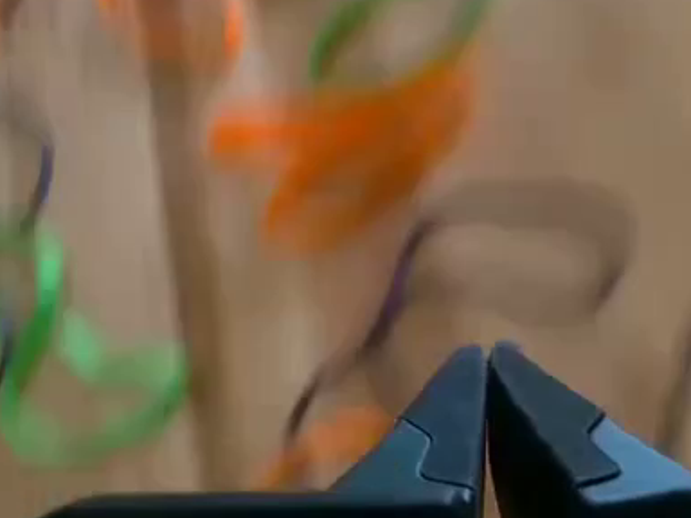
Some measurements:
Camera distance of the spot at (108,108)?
22.8 cm, roughly.
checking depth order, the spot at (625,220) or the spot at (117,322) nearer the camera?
The spot at (625,220), it seems.
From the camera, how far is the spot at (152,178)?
Estimated at 21.2 cm.
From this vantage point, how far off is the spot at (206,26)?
About 22.4 cm.
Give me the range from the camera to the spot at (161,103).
Close to 22.0 cm.
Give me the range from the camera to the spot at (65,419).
That's 19.7 cm.
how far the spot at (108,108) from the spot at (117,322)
My estimate is 8.1 cm.
